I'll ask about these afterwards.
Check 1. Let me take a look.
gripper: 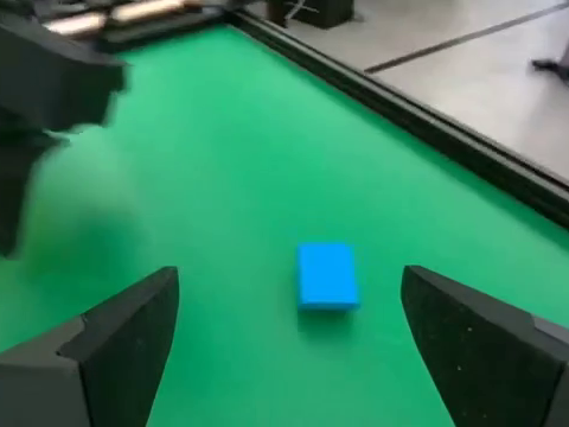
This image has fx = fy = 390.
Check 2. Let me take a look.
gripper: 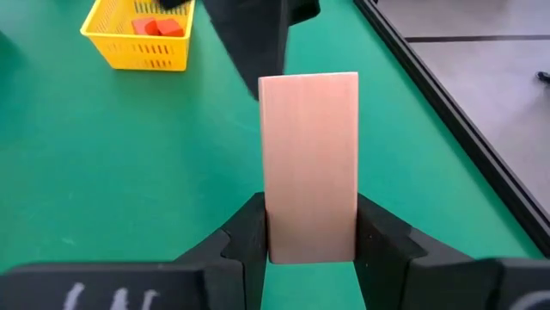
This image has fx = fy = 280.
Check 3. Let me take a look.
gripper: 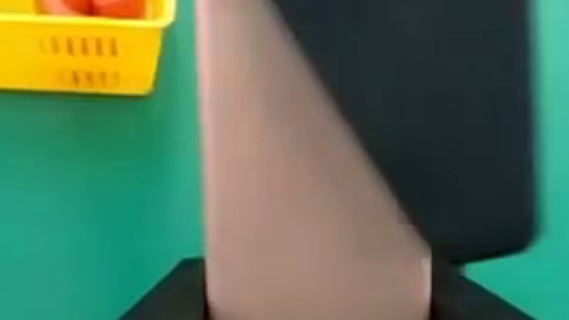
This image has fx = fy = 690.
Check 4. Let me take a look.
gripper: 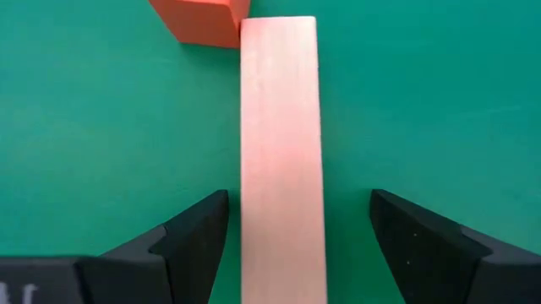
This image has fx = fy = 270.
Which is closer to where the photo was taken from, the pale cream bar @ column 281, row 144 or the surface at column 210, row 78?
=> the pale cream bar @ column 281, row 144
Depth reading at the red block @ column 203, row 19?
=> 3.9 inches
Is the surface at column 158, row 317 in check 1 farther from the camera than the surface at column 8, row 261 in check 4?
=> yep
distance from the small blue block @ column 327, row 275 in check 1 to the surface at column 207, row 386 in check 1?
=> 3.2 inches
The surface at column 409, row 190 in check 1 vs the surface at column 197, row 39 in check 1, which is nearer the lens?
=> the surface at column 409, row 190 in check 1
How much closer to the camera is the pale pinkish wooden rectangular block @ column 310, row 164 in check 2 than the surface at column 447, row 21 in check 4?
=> 1.0 inches
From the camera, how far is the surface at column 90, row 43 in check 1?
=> 17.1 inches
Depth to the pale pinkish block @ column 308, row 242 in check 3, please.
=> 3.4 inches
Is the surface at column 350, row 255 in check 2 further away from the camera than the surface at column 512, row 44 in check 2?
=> nope
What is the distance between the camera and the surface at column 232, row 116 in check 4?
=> 4.5 inches
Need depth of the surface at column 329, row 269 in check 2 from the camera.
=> 9.6 inches
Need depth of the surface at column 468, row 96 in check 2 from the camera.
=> 69.0 inches
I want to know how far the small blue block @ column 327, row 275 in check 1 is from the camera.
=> 8.0 inches
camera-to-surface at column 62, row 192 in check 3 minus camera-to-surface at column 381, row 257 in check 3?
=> 8.9 inches
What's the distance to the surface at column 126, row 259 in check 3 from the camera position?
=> 11.5 inches
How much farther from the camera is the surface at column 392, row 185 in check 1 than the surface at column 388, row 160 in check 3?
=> 8.2 inches
